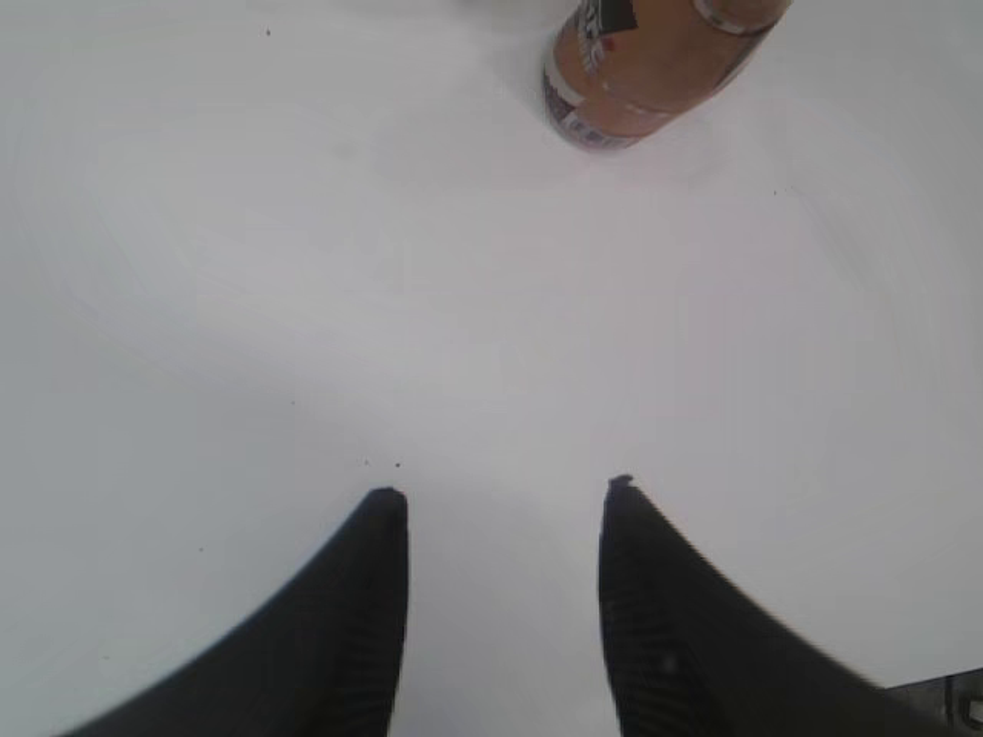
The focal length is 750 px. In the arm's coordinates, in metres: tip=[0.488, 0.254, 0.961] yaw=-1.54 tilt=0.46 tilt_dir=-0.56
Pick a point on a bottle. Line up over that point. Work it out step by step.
Bottle: at (630, 65)
Going straight down, the gripper lands at: (373, 426)
Error right in the picture ≈ 0.075 m
Error up in the picture ≈ 0.126 m
Picture right, in the arm's axes = (cos(yaw), sin(yaw)) = (cos(-1.54), sin(-1.54)) = (0.031, -1.000)
Picture up, in the arm's axes = (-sin(yaw), cos(yaw)) = (1.000, 0.031)
Move = error right · picture right + error up · picture up = 0.075 · (0.031, -1.000) + 0.126 · (1.000, 0.031) = (0.128, -0.071) m
New position = tip + move = (0.488, 0.254) + (0.128, -0.071) = (0.616, 0.183) m
Length of the move = √(0.128² + (-0.071)²) = 0.146 m
Lined up before moving (within 0.02 m)? 0.146 ≥ 0.02, so no
